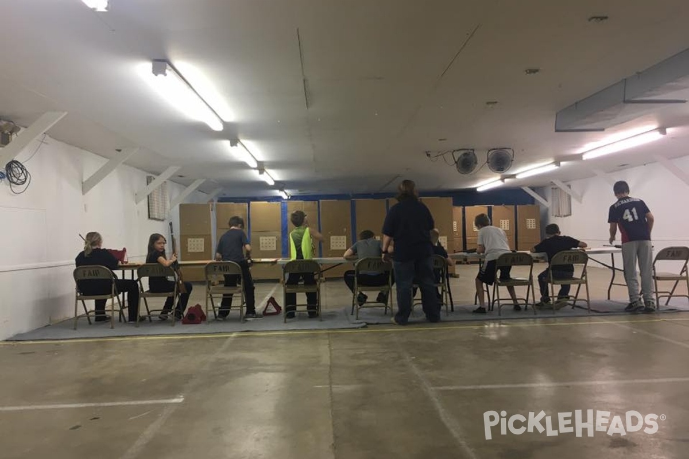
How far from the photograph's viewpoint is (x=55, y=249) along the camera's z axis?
6.35 meters

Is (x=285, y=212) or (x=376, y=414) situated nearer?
(x=376, y=414)

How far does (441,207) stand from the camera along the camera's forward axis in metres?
12.0

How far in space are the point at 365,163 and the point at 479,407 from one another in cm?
809

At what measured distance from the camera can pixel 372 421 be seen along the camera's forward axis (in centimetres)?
271

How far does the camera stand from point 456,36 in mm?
3771

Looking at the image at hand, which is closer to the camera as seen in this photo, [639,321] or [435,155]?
[639,321]

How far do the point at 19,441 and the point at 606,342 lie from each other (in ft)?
16.1

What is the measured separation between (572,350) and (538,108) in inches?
139

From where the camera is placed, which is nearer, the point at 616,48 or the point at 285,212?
the point at 616,48

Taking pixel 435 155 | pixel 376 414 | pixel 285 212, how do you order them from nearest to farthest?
pixel 376 414 → pixel 435 155 → pixel 285 212

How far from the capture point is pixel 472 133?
24.8 ft

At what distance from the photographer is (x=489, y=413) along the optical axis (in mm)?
2777

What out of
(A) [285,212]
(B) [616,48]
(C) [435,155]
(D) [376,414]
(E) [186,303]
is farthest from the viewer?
(A) [285,212]

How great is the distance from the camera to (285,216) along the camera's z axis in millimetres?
12469

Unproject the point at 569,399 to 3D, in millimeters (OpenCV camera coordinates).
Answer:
(1527, 1157, 2961)

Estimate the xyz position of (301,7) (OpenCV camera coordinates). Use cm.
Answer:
(-31, -163, 319)

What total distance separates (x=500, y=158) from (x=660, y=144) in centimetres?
325

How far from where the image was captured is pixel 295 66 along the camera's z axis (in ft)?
14.3

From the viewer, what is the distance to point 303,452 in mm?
2357

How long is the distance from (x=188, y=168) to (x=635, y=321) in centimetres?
914

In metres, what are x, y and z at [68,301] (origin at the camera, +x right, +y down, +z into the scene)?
(-4.23, 1.10, 6.68)

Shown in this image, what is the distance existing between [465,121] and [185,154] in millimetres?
5329
